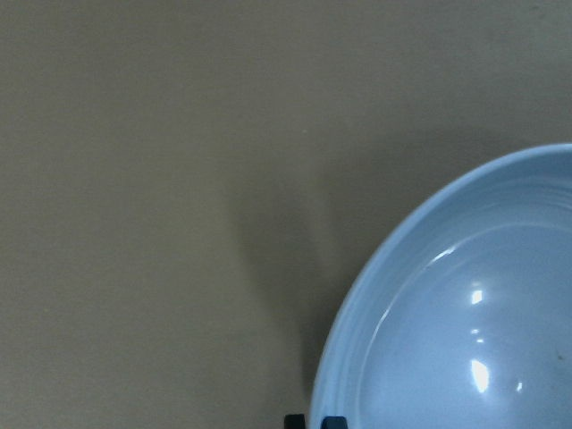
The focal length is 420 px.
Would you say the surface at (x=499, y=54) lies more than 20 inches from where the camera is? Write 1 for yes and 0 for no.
0
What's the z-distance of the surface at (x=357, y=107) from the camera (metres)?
~0.198 metres
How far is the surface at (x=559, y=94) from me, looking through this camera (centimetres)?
~22.8 centimetres
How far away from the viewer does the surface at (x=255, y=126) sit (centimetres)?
~18.7 centimetres
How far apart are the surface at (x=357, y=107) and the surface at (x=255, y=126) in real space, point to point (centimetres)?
~5.1 centimetres
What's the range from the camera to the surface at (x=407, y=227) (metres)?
~0.171 metres
